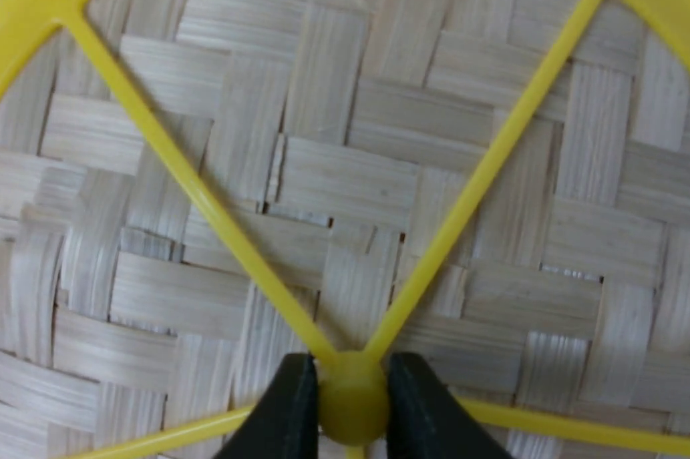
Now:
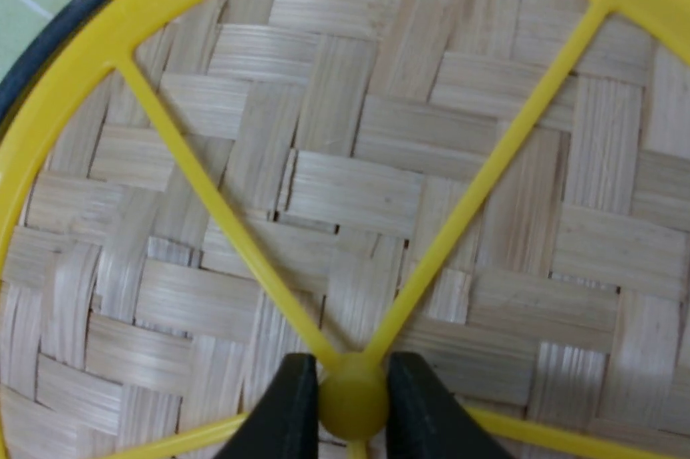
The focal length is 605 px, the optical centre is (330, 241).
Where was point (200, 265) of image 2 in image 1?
[182, 260]
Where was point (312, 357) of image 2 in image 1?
on the gripper
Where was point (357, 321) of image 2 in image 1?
moved
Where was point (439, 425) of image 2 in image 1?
on the gripper
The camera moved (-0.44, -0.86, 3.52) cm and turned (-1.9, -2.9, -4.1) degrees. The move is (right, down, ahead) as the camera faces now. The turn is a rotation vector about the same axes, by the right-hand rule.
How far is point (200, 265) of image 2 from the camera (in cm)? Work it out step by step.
Match in image 1: (182, 260)
Lens distortion: small
Corrected for the turn = (182, 260) rotated by (1.9, 2.9, 4.1) degrees = (214, 230)
Disparity in y = 230 − 265 = -35 px
Pixels from centre = 230 − 241 = -11 px
Depth = (focal length × move down − pixels from centre × move ahead) / disparity = (605 × (-0.86) − (-11) × 3.52) / (-35) = (-520.3 − (-38.72)) / (-35) = -481.58 / (-35) = 13.8 cm
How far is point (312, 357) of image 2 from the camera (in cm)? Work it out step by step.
Match in image 1: it moves with the camera, so can't triangulate
Depth ≈ 11.2 cm
